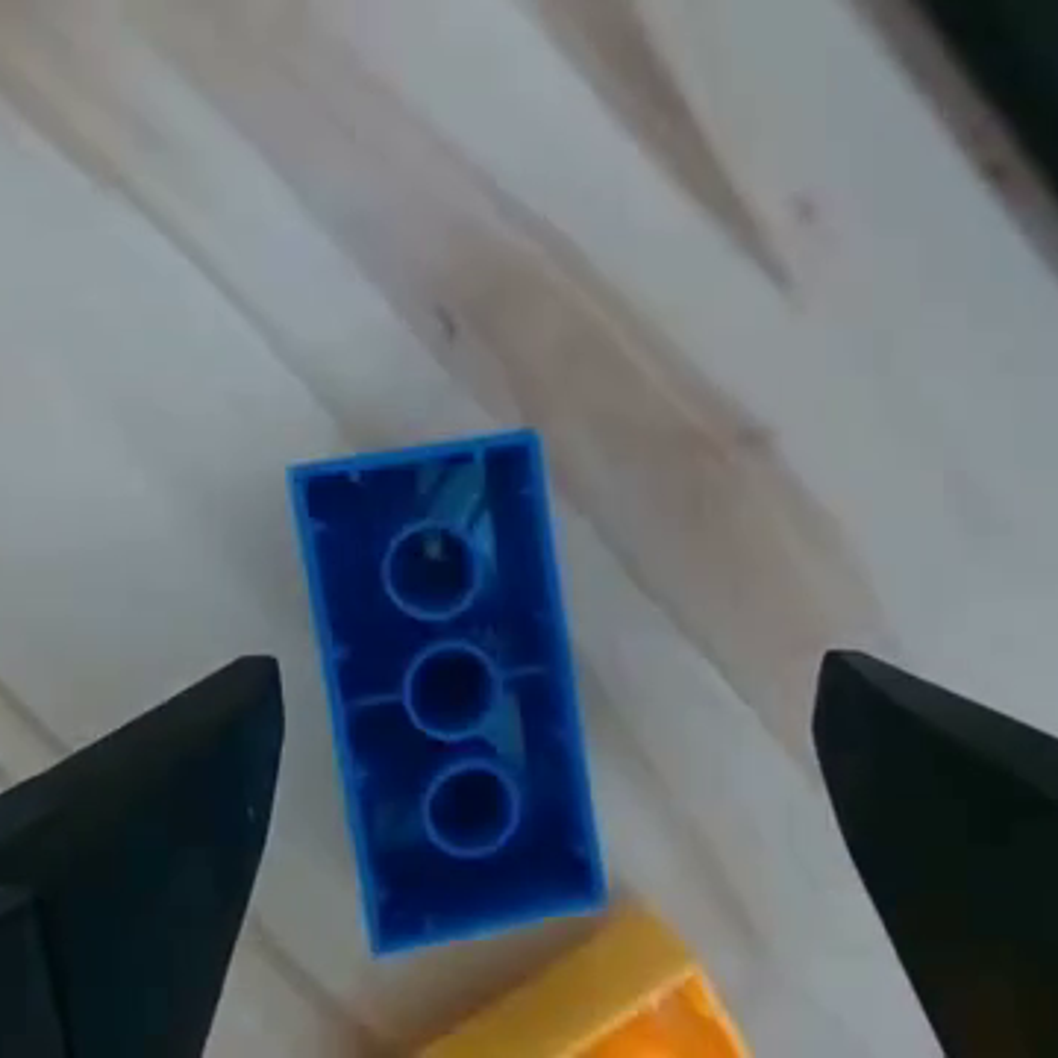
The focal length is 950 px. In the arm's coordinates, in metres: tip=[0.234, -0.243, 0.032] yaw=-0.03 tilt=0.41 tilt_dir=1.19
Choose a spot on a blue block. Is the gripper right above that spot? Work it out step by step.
Blue block: at (448, 692)
Going straight down, the gripper lands at: (526, 680)
Offset right in the image ≈ -0.011 m
Offset up in the image ≈ -0.001 m
Image right, in the arm's axes = (cos(yaw), sin(yaw)) = (cos(-0.03), sin(-0.03)) = (1.000, -0.030)
Image up, in the arm's axes = (-sin(yaw), cos(yaw)) = (0.030, 1.000)
Move = offset right × image right + offset up × image up = -0.011 × (1.000, -0.030) + (-0.001) × (0.030, 1.000) = (-0.011, -0.001) m
Goal = tip + move = (0.234, -0.243) + (-0.011, -0.001) = (0.223, -0.244) m
Distance to move = √((-0.011)² + (-0.001)²) = 0.011 m
Lined up (within 0.02 m)? 0.011 < 0.02, so yes
